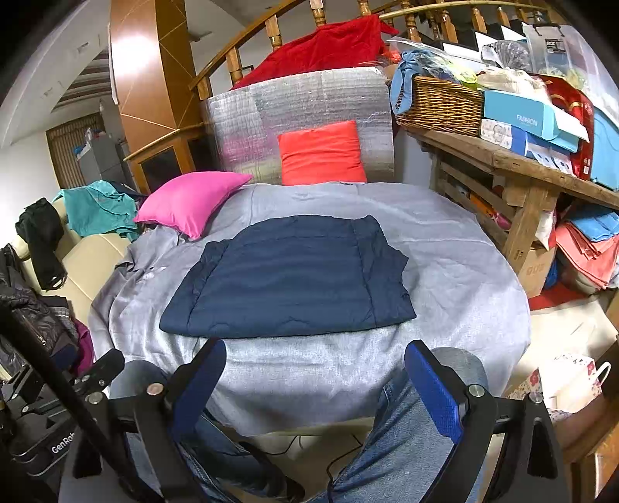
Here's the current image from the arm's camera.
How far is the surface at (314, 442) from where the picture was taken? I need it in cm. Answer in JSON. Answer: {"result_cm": 58}
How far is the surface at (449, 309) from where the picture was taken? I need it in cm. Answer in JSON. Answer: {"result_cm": 39}
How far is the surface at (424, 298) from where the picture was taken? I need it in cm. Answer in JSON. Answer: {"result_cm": 42}
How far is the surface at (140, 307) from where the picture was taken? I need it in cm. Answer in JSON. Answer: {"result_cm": 56}
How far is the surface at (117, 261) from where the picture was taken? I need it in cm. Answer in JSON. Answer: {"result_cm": 71}
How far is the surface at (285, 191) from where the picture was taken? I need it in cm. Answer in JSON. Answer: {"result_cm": 96}
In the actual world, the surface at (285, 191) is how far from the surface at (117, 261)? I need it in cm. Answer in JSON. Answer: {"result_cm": 77}
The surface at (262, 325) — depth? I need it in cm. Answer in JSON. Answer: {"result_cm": 38}
